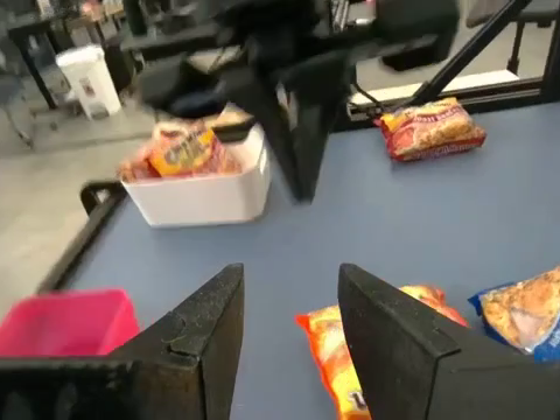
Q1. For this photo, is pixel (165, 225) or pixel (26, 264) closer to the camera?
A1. Pixel (165, 225).

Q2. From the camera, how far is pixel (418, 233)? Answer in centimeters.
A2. 44.3 centimeters.

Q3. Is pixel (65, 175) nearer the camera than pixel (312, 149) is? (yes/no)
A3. No.

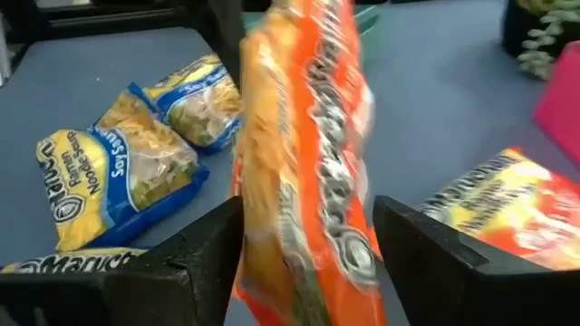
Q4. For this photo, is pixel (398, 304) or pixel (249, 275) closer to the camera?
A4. Pixel (249, 275).

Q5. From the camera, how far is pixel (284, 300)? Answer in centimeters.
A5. 8.2 centimeters.

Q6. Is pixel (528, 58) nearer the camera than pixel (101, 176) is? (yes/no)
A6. No.

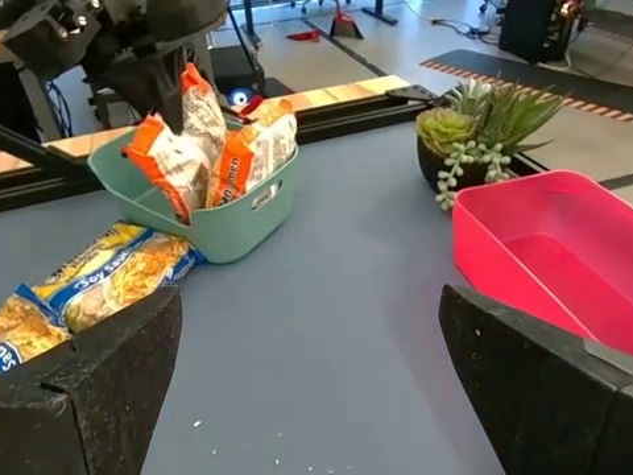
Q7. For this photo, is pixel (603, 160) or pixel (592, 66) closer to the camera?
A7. Pixel (603, 160).

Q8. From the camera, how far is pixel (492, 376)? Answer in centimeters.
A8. 9.0 centimeters.

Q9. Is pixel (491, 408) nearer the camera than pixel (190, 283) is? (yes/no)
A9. Yes.

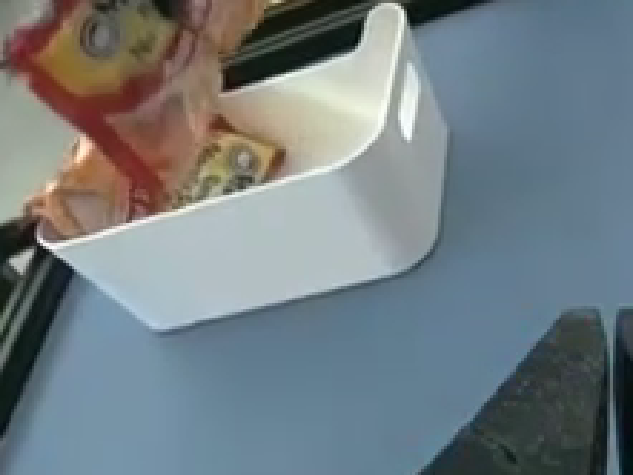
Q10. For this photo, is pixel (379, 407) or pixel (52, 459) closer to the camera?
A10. Pixel (379, 407).

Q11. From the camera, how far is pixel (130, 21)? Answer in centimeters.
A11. 45.1 centimeters.

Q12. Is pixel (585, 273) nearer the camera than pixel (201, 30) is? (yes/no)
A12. Yes.

